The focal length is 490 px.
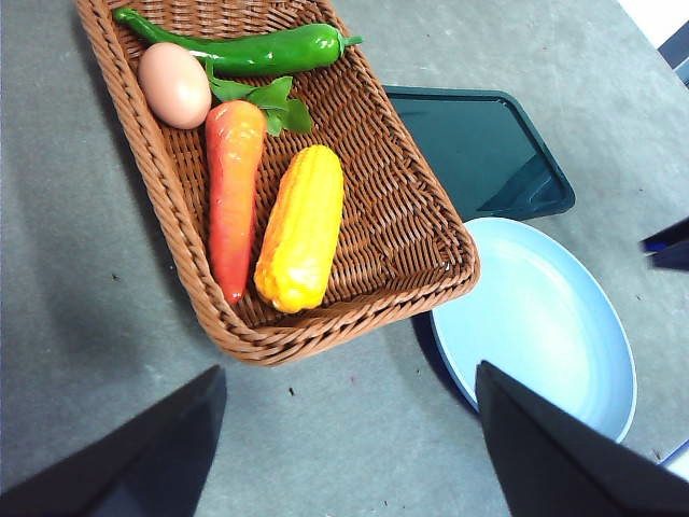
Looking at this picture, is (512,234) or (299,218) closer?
(299,218)

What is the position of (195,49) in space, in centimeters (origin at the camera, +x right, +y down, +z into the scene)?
(-11.5, -15.4, 36.0)

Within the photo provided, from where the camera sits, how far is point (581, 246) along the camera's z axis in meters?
0.519

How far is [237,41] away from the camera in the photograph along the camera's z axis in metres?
0.379

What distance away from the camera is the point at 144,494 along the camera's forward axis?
0.276 feet

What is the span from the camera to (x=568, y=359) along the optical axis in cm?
42.1

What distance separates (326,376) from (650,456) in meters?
0.295

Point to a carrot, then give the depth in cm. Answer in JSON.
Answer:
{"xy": [233, 189], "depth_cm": 30.7}

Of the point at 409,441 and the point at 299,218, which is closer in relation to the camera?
the point at 299,218

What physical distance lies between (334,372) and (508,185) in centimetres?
29.5

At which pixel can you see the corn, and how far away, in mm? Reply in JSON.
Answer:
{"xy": [301, 228], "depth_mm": 295}

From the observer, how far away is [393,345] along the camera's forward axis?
0.355m

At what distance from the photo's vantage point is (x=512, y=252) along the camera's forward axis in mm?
449

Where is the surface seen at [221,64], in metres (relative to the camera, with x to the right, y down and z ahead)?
(-0.099, -0.147, 0.369)

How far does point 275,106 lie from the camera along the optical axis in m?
0.366

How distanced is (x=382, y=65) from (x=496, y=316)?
29.3 centimetres

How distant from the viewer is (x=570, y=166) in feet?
1.931

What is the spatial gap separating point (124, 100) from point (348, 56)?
0.191 m

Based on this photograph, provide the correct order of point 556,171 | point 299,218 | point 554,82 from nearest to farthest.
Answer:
1. point 299,218
2. point 556,171
3. point 554,82

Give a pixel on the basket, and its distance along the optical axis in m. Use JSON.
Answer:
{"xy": [413, 233], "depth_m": 0.362}
